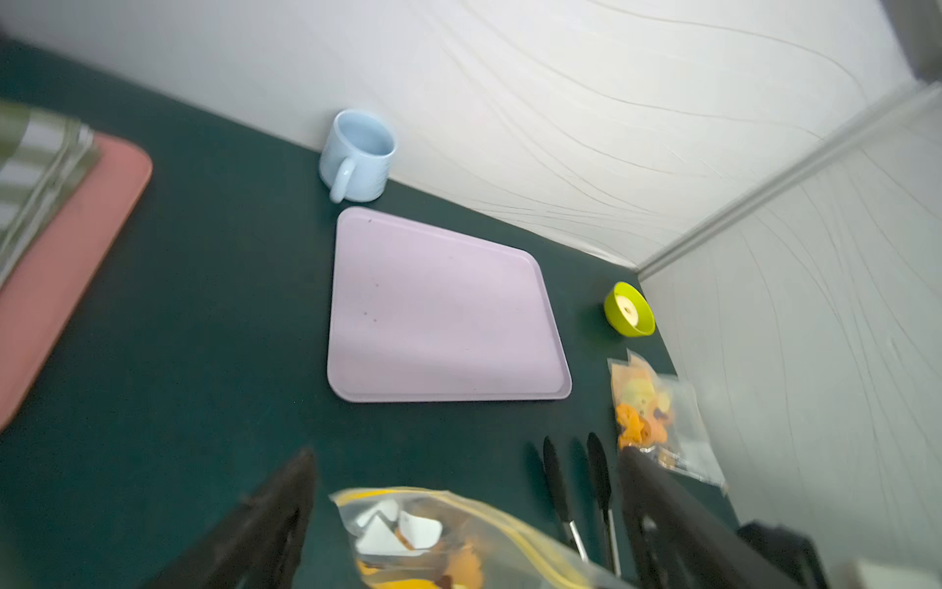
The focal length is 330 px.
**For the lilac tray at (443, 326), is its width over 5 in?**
yes

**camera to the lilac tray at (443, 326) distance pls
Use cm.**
48 cm

